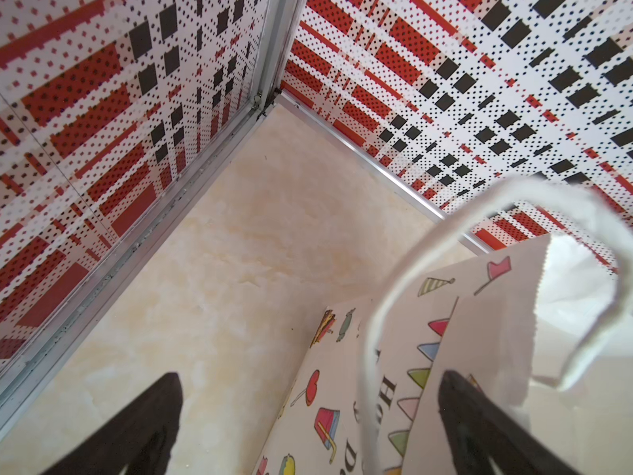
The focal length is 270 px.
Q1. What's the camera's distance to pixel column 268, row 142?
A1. 0.41 metres

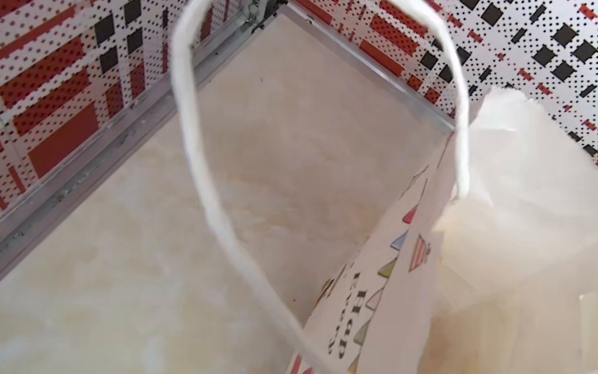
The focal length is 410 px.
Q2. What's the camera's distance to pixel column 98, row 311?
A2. 0.35 metres

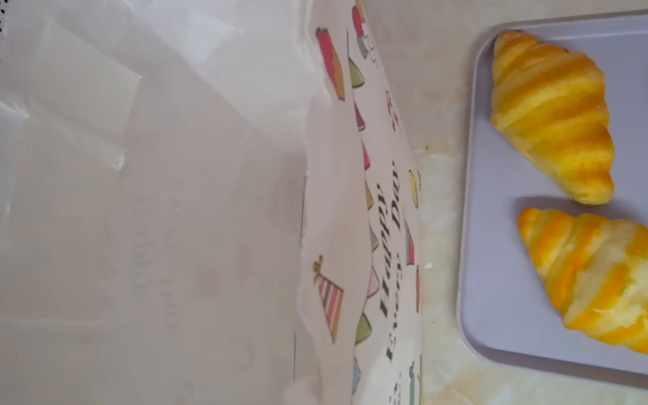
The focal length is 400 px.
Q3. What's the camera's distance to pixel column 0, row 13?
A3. 0.36 metres

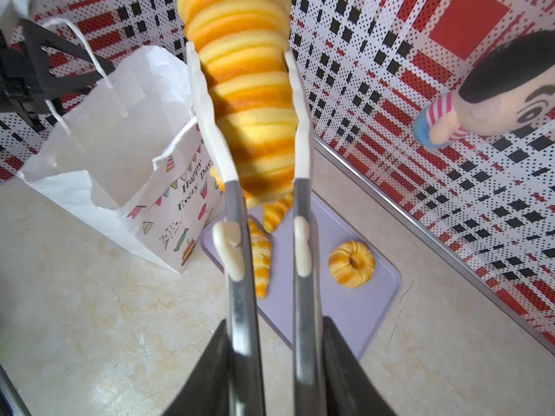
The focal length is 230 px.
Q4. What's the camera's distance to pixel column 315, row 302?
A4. 0.08 metres

